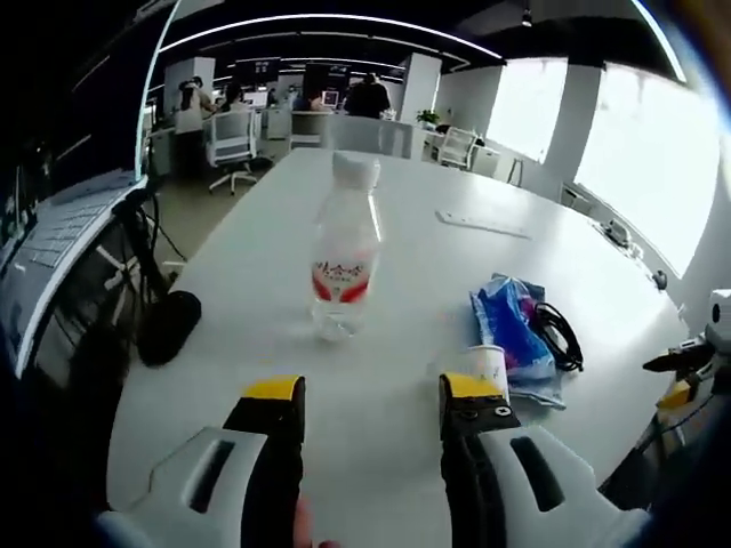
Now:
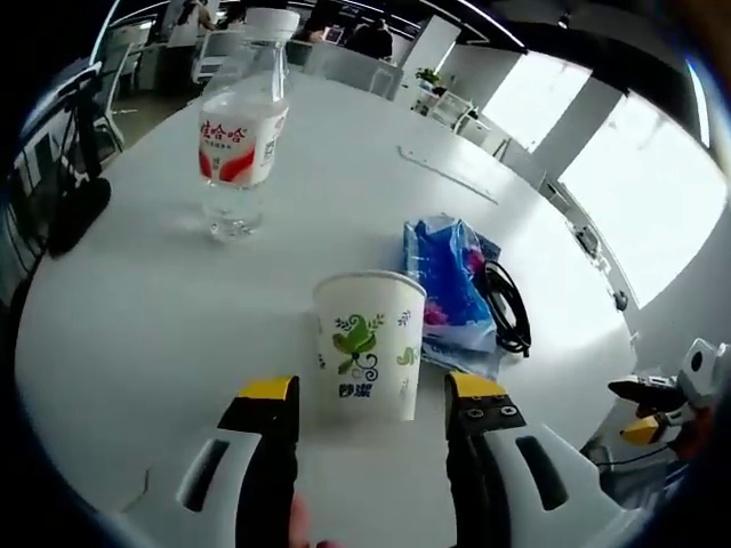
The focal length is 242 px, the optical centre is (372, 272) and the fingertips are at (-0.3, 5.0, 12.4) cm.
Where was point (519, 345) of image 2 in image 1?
[573, 364]
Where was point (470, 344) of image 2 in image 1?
[537, 375]
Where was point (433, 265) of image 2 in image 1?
[498, 321]
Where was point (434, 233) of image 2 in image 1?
[493, 295]
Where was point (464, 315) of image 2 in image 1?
[529, 356]
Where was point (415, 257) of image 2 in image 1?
[484, 320]
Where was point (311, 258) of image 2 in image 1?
[408, 341]
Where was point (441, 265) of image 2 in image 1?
[503, 319]
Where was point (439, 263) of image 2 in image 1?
[501, 317]
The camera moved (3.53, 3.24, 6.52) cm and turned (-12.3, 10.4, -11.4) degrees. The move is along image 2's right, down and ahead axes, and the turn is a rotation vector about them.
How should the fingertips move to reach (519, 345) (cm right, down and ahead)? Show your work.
In image 1: (573, 364)
Lens distortion: too large to triangulate
Depth ≈ 21.6 cm
Right of the camera ≈ 15.6 cm
Down from the camera ≈ 7.8 cm
Offset = (right, down, depth) − fingertips = (15.6, 7.8, 21.6) − (-0.3, 5.0, 12.4) = (15.9, 2.8, 9.2) cm
Between the fingers? no
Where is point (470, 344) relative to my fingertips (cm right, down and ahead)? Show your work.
In image 1: (537, 375)
Lens distortion: too large to triangulate
Depth ≈ 18.2 cm
Right of the camera ≈ 8.0 cm
Down from the camera ≈ 5.9 cm
Offset = (right, down, depth) − fingertips = (8.0, 5.9, 18.2) − (-0.3, 5.0, 12.4) = (8.3, 0.9, 5.8) cm
Between the fingers? no
